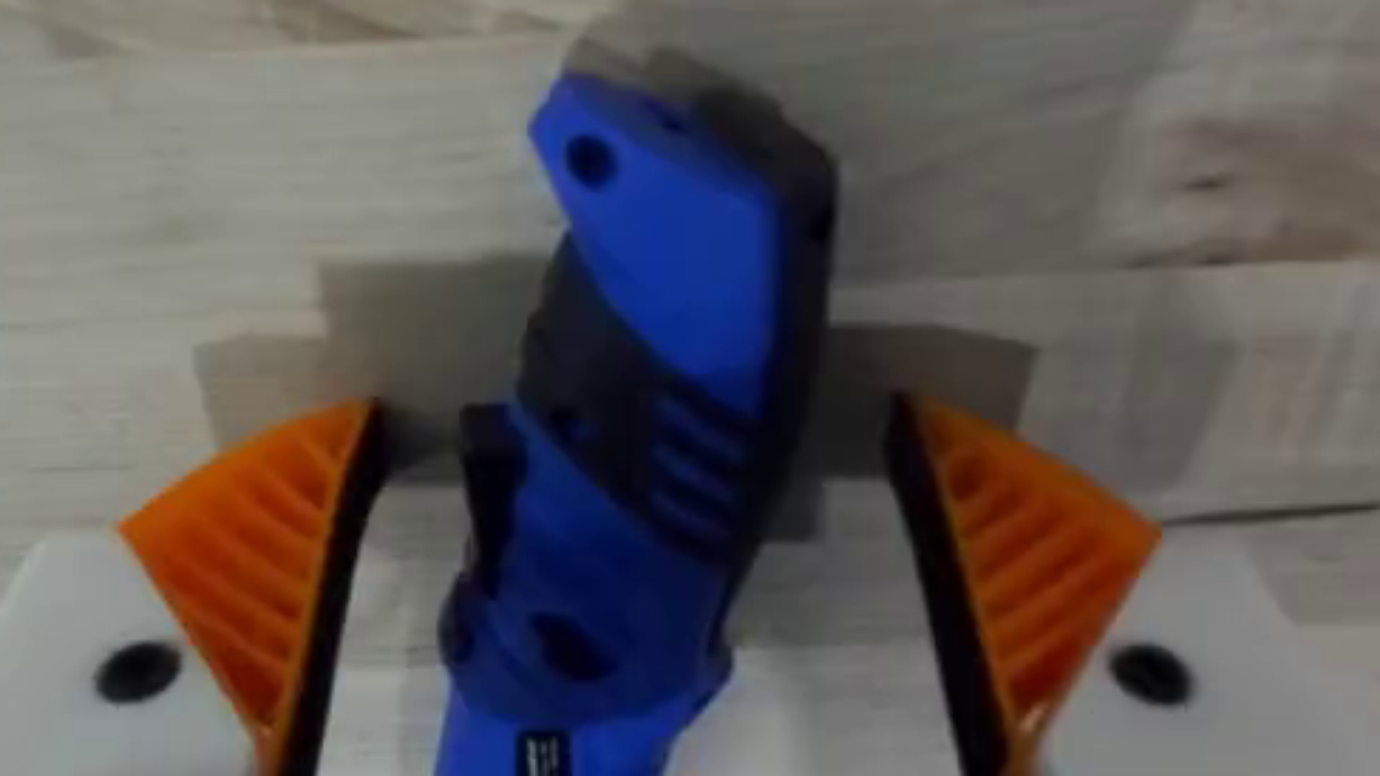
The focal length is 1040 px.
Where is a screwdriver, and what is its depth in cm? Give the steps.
Position in the image: (633, 431)
Edges: (473, 406), (785, 478)
Apparent span = √((785 − 473)² + (478 − 406)²) = 320 px
Real span ≈ 5.8 cm
Depth = focal length × real span / apparent span = 1040 × 5.8 / 320 = 18.9 cm
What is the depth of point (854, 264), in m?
0.182
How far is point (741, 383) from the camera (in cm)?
17.5
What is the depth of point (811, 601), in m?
0.223
